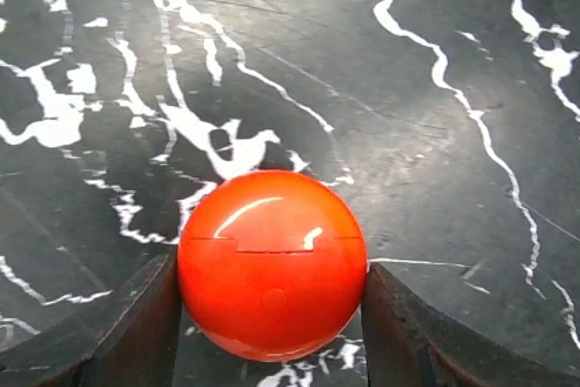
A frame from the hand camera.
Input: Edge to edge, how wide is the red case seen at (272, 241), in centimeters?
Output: 4.8cm, roughly.
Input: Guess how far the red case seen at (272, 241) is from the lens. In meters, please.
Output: 0.130m from the camera.
